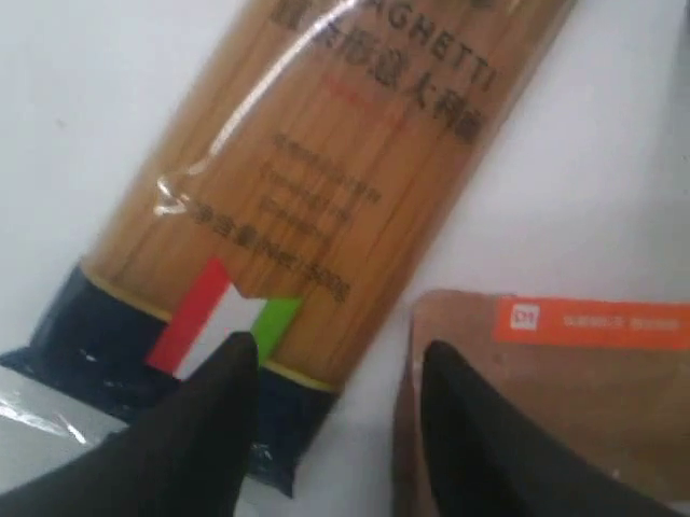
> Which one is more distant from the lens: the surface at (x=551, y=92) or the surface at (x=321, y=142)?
The surface at (x=551, y=92).
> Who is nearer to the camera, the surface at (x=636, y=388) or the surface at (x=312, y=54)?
The surface at (x=312, y=54).
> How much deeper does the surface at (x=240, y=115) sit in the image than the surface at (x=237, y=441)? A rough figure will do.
5cm.
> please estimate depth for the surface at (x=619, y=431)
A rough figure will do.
17cm.
